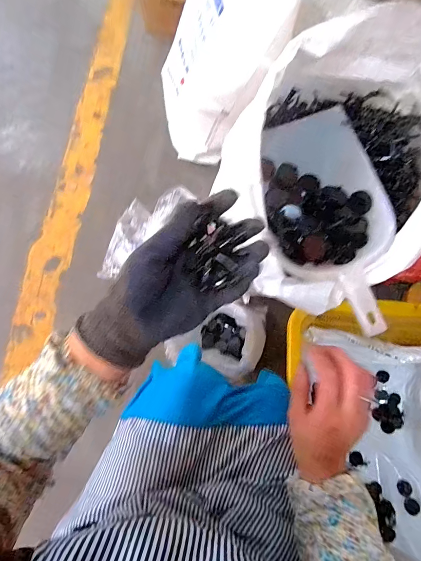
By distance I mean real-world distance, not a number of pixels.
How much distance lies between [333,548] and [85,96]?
4.947 feet

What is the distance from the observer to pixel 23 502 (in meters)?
0.30

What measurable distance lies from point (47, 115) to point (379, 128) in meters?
1.17

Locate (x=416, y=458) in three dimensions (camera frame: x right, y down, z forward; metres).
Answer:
(0.527, 0.458, 0.840)

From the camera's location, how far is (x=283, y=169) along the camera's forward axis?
0.51 metres

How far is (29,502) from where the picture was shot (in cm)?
31.5

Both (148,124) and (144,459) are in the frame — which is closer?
(144,459)

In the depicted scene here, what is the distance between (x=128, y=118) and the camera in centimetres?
119.6

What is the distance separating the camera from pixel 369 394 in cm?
35.3

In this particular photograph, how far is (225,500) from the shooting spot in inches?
18.03

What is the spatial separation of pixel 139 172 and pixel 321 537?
1.12 m

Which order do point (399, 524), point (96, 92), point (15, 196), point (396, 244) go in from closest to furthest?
point (396, 244), point (399, 524), point (15, 196), point (96, 92)

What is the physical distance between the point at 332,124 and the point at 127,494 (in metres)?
0.61

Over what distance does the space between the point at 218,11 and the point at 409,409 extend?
1150 mm

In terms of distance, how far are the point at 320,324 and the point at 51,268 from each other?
83.1cm

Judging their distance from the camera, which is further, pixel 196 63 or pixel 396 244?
pixel 196 63

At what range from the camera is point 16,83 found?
1339 millimetres

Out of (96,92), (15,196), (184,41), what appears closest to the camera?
(184,41)

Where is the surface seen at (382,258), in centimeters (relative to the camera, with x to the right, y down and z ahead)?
(23.3, -3.0, 44.3)

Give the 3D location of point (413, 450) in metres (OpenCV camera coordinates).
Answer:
(0.526, 0.441, 0.848)

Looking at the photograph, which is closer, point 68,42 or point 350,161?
point 350,161

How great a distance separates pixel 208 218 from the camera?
287 mm

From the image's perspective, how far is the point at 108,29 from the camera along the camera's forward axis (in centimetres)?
138.8
